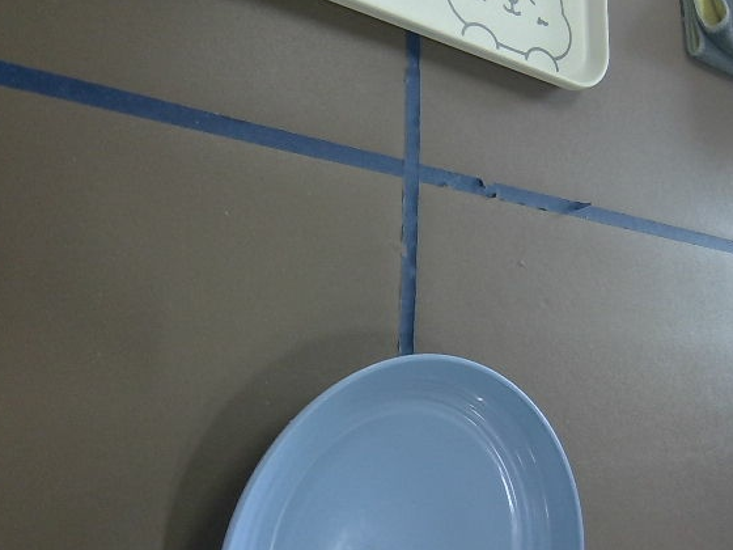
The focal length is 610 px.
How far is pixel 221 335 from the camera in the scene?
0.27m

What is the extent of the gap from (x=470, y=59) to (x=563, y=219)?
113 mm

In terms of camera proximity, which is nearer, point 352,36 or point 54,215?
point 54,215

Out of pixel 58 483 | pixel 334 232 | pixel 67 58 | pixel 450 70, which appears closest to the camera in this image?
pixel 58 483

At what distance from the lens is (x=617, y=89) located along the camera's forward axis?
0.42 m

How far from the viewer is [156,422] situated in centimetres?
25.0

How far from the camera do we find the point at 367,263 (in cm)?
30.7

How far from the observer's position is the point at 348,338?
0.30 meters

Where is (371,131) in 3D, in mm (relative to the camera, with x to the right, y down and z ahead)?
(2, -74, 318)

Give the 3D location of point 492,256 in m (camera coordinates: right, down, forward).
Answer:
(0.073, -0.011, 0.349)

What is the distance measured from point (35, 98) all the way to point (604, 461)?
0.36m

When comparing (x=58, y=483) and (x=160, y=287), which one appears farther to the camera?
(x=160, y=287)

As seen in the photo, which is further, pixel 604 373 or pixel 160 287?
pixel 604 373

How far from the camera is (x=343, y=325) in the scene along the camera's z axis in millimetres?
296

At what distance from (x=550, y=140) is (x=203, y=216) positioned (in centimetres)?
22.7

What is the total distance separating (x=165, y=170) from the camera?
0.867ft

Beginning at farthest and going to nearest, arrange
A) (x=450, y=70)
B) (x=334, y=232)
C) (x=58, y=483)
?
1. (x=450, y=70)
2. (x=334, y=232)
3. (x=58, y=483)

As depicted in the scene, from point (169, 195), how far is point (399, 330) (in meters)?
0.13

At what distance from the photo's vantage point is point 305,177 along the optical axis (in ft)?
0.97

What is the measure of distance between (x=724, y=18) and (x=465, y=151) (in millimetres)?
291

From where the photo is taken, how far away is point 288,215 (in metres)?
0.29

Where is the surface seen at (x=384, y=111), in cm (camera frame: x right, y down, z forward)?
(0.9, -8.6, 32.3)

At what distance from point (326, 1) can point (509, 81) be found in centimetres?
12.4
